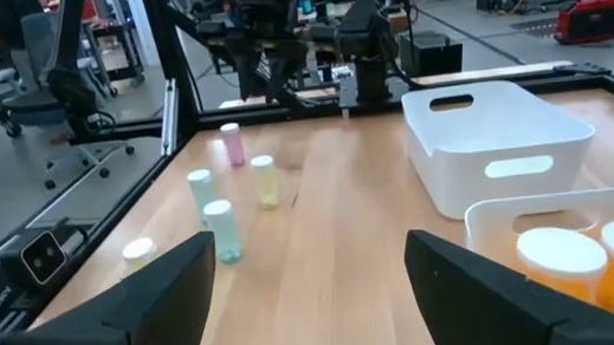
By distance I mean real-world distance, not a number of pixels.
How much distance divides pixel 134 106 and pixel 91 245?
11.172 ft

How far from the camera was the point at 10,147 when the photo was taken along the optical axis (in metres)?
3.480

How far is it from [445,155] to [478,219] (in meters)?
0.100

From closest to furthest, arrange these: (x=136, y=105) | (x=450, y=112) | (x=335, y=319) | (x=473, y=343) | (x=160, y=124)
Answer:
(x=473, y=343) < (x=335, y=319) < (x=450, y=112) < (x=160, y=124) < (x=136, y=105)

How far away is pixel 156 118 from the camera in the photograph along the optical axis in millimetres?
792

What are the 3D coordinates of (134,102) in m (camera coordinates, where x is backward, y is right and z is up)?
(-3.632, -1.681, 0.684)

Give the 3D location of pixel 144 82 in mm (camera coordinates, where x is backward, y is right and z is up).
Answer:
(-4478, -1940, 1081)

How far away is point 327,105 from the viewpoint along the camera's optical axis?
2.337 ft

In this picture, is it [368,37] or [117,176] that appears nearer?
[368,37]

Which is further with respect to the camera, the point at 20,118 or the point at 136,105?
the point at 136,105

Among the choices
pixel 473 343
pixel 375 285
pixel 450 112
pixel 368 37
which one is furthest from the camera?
pixel 368 37

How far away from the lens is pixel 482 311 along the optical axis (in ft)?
0.244

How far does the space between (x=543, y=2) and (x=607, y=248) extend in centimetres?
549.1

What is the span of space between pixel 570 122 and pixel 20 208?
2886 mm

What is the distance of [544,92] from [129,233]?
27.11 inches

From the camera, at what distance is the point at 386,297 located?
317mm

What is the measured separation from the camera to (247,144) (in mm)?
652

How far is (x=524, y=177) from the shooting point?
366 mm

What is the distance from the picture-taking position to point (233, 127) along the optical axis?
0.567 metres

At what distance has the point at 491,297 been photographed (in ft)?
0.234

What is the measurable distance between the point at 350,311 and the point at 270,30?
1.110 feet

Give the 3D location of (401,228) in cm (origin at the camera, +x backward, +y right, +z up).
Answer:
(-39.9, 9.6, -5.8)

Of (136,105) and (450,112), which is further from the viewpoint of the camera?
(136,105)
